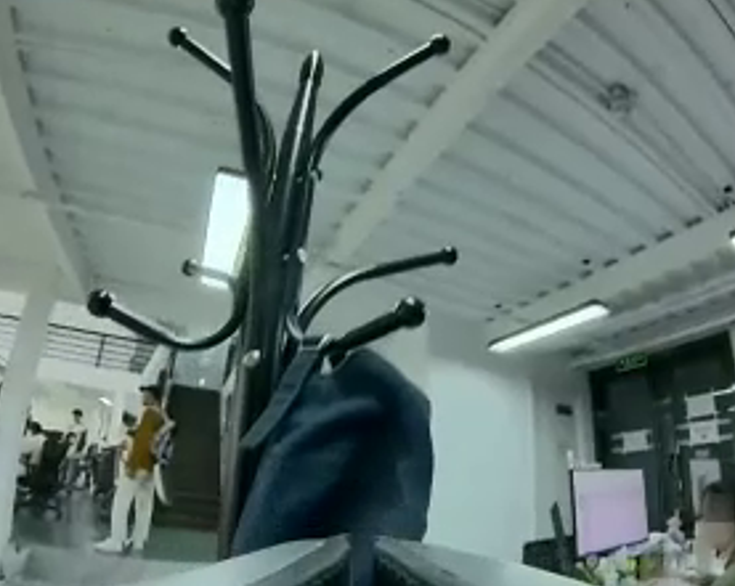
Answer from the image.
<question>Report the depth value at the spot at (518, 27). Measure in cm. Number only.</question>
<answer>135.3</answer>
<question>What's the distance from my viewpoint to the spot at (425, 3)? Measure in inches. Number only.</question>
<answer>56.2</answer>
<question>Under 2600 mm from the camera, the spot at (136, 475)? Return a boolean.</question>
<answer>false</answer>
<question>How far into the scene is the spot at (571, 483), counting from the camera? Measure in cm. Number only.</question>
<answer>136.6</answer>
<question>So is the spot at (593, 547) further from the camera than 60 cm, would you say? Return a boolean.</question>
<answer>true</answer>
